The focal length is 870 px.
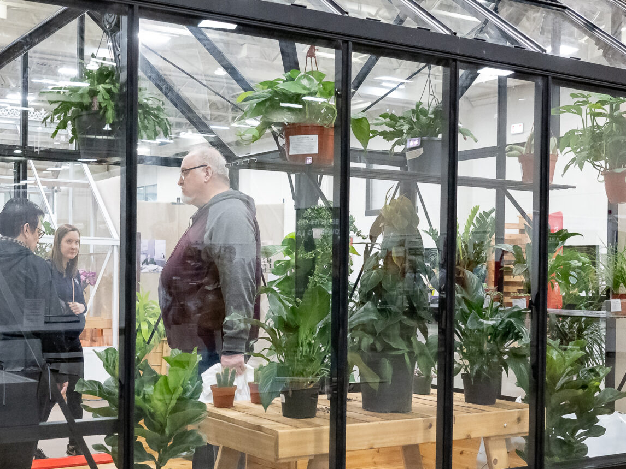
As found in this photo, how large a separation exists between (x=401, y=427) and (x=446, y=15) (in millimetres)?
1778

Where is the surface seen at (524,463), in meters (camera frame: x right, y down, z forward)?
(0.86, 0.95, 3.75)

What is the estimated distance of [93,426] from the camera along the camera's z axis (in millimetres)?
2609

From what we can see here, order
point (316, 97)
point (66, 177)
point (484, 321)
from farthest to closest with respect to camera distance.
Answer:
point (484, 321) > point (316, 97) > point (66, 177)

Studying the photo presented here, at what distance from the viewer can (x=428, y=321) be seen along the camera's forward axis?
3474 millimetres

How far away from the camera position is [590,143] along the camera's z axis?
13.6ft

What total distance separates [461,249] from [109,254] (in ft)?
4.92

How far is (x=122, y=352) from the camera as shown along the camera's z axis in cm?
263

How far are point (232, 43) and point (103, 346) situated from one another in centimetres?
110

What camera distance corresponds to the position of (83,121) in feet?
8.86

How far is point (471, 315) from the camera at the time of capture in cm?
371

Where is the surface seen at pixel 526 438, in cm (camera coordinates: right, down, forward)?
(87, 85, 375)

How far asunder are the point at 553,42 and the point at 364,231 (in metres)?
1.82

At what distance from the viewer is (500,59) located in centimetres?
364

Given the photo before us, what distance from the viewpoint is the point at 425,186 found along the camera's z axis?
3491 millimetres

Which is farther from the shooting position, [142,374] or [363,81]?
[363,81]

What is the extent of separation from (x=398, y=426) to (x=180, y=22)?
168 centimetres

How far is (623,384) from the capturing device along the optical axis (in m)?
4.19

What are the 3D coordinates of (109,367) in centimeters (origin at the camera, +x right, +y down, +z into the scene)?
(-63, 41, 262)

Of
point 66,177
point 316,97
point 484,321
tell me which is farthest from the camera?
point 484,321

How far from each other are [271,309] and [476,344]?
1033 mm

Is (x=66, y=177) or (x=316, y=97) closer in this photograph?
(x=66, y=177)
